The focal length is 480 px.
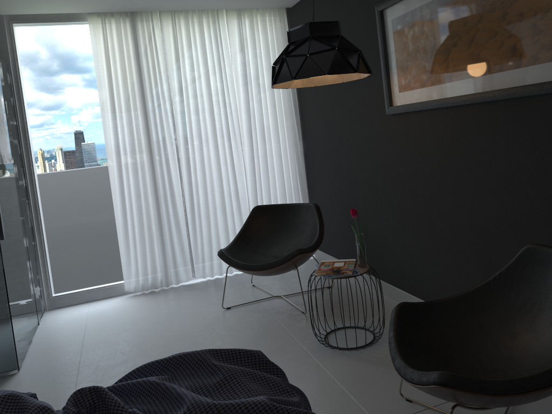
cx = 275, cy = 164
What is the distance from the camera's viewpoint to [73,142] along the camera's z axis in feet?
13.7

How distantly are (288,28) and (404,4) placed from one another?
1976 millimetres

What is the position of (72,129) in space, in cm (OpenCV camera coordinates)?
(-179, -31, 419)

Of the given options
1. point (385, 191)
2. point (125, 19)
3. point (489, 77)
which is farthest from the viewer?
point (125, 19)

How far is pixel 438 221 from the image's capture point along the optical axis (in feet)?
9.40

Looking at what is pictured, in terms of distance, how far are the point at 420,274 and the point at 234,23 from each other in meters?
2.81

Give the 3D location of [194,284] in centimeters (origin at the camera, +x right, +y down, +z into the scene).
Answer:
(-75, 110, 438)

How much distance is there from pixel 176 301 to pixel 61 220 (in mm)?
1253

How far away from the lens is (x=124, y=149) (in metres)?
4.20

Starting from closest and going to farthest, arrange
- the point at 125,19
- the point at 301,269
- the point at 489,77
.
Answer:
the point at 489,77, the point at 125,19, the point at 301,269

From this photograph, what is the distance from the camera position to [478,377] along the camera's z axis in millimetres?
1831

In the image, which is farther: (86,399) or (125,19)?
(125,19)

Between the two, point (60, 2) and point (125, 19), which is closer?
point (60, 2)

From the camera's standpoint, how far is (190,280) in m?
4.43

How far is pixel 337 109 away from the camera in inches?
155

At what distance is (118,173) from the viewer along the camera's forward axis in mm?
4176

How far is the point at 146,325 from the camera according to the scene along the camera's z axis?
11.5 ft

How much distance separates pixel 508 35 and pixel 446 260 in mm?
1331

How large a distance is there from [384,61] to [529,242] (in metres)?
1.45

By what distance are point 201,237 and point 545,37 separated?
129 inches

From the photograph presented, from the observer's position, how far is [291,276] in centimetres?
430

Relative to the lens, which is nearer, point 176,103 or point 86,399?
point 86,399

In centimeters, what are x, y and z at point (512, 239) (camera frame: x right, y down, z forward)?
(116, 37, 233)
